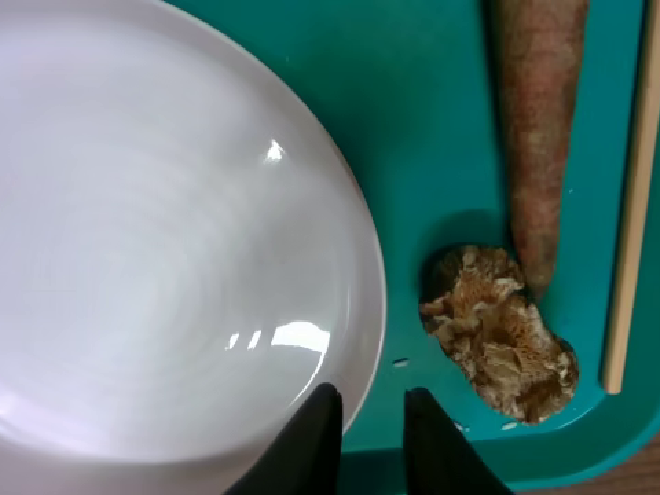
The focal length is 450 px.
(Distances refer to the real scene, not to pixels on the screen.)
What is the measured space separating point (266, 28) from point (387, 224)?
0.237 feet

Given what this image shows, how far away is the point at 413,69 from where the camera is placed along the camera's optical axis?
138 mm

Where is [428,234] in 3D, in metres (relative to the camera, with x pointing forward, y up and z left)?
(0.155, 0.005, -0.035)

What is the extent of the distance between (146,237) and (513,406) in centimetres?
14.0

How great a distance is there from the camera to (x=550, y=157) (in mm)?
127

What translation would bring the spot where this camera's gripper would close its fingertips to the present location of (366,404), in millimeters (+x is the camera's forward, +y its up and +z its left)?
(83, -29, -6)

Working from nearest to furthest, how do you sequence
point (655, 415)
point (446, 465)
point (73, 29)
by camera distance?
point (446, 465) → point (73, 29) → point (655, 415)

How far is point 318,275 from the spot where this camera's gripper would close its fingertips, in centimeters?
6.7

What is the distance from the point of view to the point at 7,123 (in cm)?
14.3

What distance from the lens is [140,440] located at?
0.182 metres

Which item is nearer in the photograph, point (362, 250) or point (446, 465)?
point (446, 465)

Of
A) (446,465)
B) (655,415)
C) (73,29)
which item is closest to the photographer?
(446,465)

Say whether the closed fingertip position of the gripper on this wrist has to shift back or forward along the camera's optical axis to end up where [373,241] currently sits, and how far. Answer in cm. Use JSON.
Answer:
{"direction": "forward", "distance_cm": 4.9}

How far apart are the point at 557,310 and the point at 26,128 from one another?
188 millimetres

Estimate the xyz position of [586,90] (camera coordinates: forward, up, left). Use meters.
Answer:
(0.137, 0.051, -0.083)

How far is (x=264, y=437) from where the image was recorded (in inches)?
7.06

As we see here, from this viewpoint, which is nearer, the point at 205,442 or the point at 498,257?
the point at 498,257

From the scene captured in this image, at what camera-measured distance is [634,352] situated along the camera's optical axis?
0.159 m

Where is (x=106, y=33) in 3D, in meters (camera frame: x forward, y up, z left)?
(0.130, 0.060, 0.062)

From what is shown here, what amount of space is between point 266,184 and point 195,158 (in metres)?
0.023

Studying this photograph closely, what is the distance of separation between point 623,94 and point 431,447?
13.2cm

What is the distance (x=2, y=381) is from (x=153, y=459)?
6.2 centimetres

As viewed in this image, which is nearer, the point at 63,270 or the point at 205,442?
the point at 63,270

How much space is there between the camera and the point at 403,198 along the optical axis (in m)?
0.151

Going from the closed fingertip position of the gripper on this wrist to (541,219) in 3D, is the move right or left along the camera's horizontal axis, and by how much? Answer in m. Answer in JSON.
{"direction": "right", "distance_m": 0.058}

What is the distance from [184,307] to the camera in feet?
0.533

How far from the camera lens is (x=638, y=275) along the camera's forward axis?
15.2 centimetres
